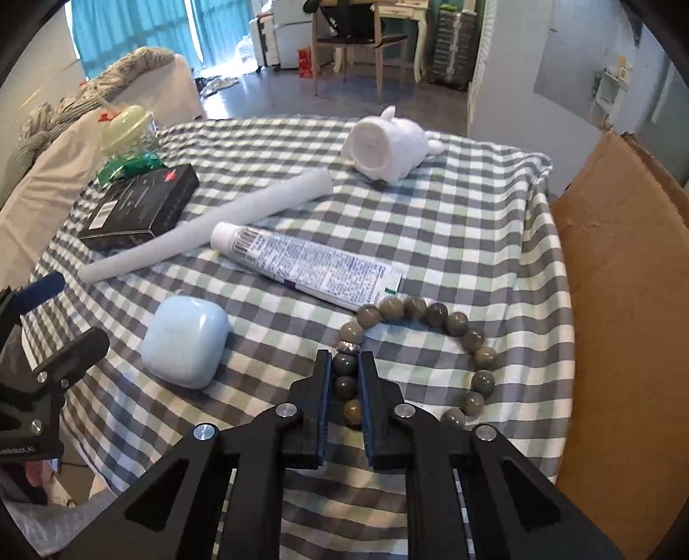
Pixel column 204, row 210 vs pixel column 399, row 396: is the first one nearer the camera? (Y/N) -> N
How much distance lies between pixel column 196, row 195 and pixel column 411, row 108, point to point? -> 1575 mm
Which object, pixel column 418, row 433 or pixel column 411, row 108, has more distance to the camera? -> pixel column 411, row 108
Please identify which of pixel column 322, row 520 and pixel column 196, row 195 is nearest the camera. -> pixel column 322, row 520
So how far away from us is pixel column 342, row 152 in this picture? -> 185 mm
Measure the straight-line distance from pixel column 399, row 396 to pixel column 204, row 210. -> 187 mm
